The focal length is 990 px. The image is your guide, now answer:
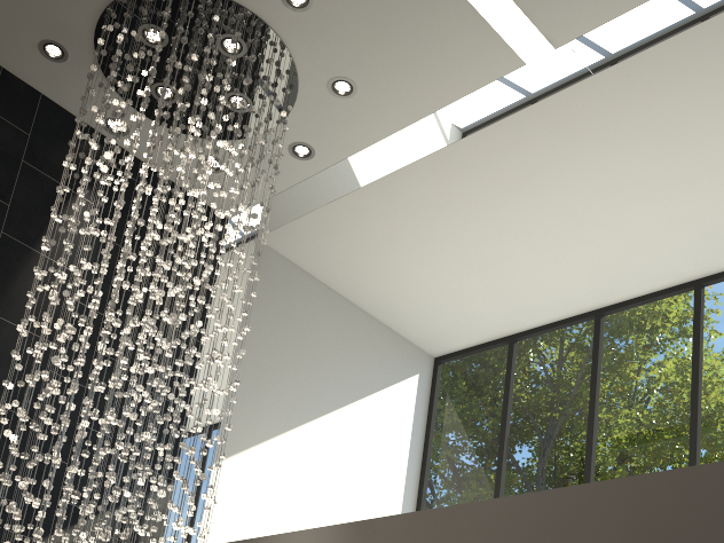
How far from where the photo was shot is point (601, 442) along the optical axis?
780 cm

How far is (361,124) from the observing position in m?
7.00

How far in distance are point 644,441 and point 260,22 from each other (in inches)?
159

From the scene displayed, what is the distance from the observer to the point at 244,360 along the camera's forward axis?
7.79m

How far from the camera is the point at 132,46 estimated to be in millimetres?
6677

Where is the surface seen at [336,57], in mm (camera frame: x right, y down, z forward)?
(-161, -1258, 6538)

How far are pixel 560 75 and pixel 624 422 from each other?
9.19 ft

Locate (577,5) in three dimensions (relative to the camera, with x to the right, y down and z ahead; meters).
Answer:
(1.18, -1.41, 5.97)

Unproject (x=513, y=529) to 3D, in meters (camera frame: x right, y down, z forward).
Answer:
(0.80, 1.33, 5.04)

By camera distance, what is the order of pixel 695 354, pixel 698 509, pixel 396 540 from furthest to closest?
pixel 695 354, pixel 396 540, pixel 698 509

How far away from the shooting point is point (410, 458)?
29.3 ft

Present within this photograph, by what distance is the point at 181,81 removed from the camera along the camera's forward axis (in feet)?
22.6

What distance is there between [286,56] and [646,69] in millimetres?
2154

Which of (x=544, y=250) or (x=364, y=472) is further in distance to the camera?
(x=364, y=472)

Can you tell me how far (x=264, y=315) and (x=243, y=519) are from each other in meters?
1.70

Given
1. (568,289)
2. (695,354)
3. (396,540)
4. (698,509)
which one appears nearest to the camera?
(698,509)

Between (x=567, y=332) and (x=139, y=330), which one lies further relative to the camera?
(x=567, y=332)

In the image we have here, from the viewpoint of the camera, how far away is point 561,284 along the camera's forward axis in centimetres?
827

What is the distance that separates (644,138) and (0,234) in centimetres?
418

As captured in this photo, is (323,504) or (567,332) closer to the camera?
(323,504)

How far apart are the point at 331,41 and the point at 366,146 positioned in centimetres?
92

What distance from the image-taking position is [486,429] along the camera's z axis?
8.72 m

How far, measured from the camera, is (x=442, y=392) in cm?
933
